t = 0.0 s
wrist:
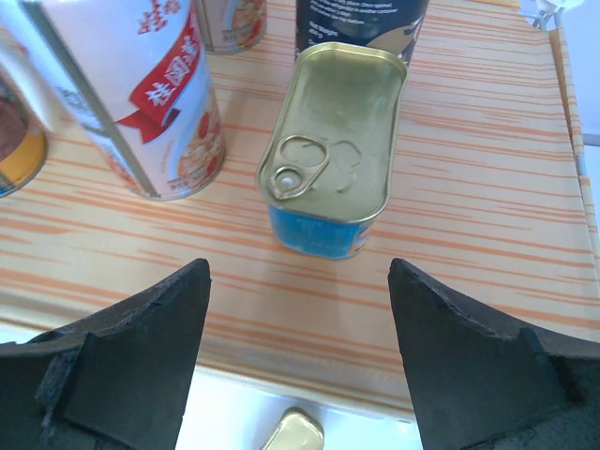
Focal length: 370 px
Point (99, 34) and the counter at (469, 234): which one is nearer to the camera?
point (99, 34)

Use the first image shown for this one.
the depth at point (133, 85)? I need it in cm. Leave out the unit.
13.3

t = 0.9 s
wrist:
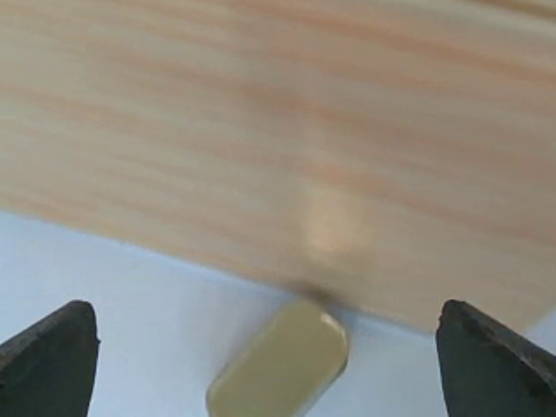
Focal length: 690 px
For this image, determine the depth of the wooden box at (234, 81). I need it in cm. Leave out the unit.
26.6

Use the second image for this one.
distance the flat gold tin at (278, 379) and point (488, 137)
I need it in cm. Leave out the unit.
22.3

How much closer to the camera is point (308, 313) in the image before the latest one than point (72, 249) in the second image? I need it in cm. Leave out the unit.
32.7

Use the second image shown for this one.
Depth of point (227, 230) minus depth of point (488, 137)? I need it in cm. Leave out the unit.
16.0

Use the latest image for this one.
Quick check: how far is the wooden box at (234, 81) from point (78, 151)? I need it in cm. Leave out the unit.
13.7

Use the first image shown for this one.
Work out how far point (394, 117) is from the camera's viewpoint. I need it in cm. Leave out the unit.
16.7

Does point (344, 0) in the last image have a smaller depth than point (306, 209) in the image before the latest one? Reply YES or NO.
NO

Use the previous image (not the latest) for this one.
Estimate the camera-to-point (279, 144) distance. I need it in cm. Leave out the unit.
15.9

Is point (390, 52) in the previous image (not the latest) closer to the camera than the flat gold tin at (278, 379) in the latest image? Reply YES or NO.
YES

